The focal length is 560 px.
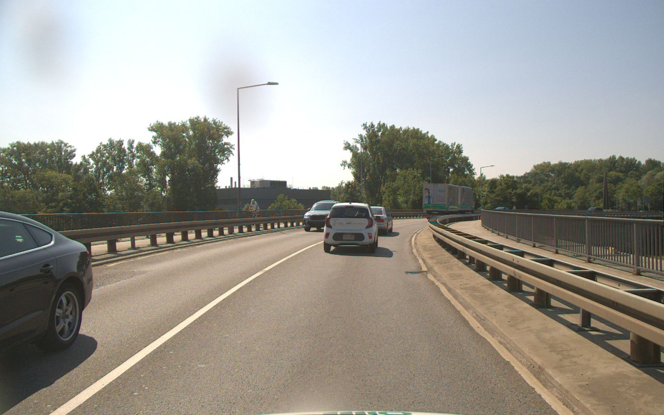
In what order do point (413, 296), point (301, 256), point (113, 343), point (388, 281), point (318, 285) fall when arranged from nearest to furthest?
point (113, 343)
point (413, 296)
point (318, 285)
point (388, 281)
point (301, 256)

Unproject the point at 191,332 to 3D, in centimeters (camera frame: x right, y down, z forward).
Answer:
(-163, 137, 624)

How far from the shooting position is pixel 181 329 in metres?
6.36

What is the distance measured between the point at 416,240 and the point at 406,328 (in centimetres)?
1584

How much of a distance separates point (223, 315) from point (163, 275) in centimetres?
401

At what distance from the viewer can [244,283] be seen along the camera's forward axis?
9.96m

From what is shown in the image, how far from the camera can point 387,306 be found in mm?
7873

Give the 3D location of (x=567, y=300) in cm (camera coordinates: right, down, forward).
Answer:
(282, 113, 685)

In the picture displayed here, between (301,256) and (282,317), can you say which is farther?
(301,256)

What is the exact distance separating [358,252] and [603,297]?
1157 centimetres

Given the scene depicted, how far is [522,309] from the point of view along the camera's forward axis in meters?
7.31

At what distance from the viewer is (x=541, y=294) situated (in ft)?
24.5

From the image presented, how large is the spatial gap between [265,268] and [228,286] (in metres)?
2.54

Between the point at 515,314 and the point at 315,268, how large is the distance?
19.3ft

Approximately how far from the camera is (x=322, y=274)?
1140 cm

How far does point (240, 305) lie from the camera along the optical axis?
7826 millimetres

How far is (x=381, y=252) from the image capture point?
16564 millimetres

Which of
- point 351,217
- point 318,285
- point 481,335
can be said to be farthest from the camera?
point 351,217

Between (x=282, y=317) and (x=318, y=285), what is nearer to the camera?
(x=282, y=317)

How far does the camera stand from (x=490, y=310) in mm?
7401

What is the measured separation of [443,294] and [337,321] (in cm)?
257

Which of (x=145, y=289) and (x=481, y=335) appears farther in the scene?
(x=145, y=289)

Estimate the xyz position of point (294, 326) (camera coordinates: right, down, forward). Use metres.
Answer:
(-0.51, 1.38, 6.59)
